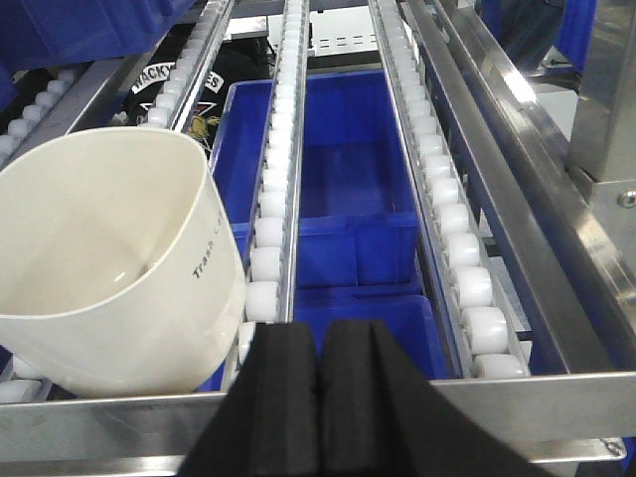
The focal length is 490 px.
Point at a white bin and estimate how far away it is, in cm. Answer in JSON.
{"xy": [118, 258], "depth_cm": 35.3}
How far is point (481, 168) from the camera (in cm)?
45.5
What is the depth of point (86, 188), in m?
0.321
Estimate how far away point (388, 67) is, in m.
0.594
